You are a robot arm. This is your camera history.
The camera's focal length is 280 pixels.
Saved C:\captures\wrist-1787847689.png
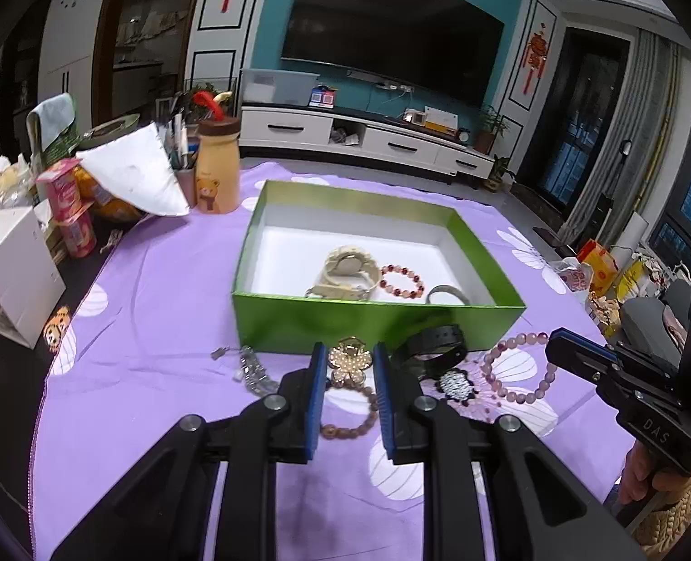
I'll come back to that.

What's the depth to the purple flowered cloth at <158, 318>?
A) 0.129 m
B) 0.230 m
B
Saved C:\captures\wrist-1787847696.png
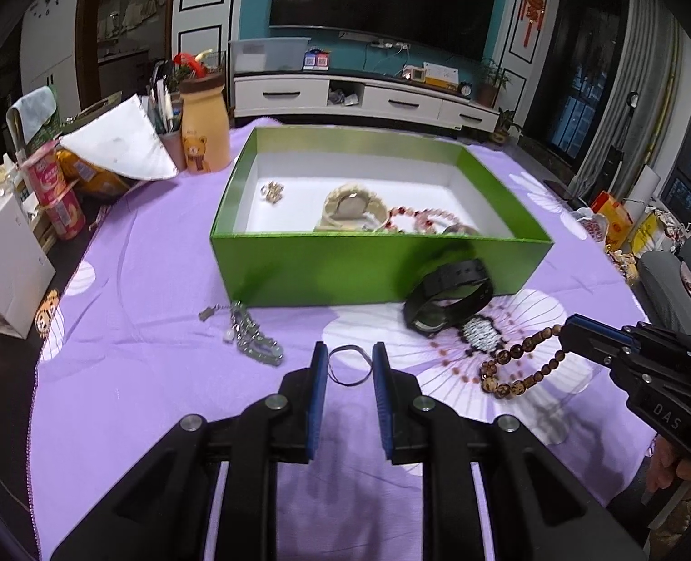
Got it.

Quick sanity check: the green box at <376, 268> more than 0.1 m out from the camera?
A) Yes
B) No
A
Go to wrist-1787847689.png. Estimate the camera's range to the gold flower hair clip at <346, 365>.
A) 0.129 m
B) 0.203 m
A
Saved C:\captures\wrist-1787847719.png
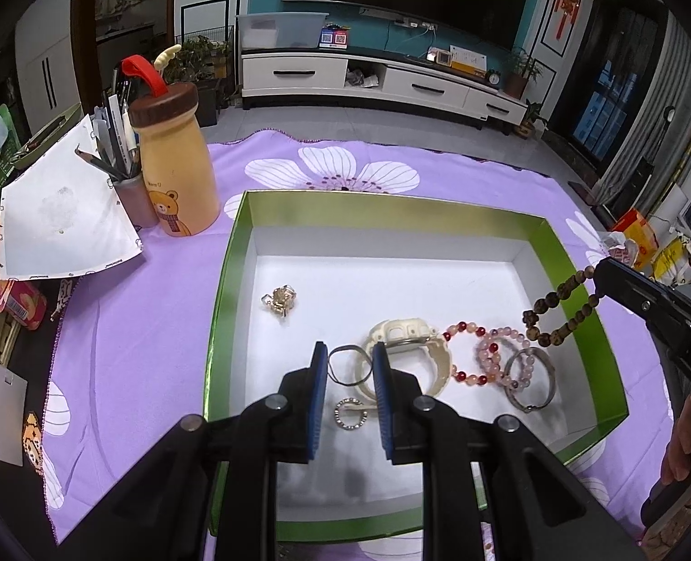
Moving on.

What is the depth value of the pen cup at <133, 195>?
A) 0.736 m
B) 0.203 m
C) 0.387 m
B
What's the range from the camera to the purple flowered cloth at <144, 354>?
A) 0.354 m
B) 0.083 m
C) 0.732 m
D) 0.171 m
D
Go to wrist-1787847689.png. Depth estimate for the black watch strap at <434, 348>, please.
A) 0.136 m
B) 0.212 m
B
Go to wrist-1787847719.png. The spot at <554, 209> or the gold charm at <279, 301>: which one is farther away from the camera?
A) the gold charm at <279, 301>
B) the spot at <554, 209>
B
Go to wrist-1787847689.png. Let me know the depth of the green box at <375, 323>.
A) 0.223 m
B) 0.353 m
A
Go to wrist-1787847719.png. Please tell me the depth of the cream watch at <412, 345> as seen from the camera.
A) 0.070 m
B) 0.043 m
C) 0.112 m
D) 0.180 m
D
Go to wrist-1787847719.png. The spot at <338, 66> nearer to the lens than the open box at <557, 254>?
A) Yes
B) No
B
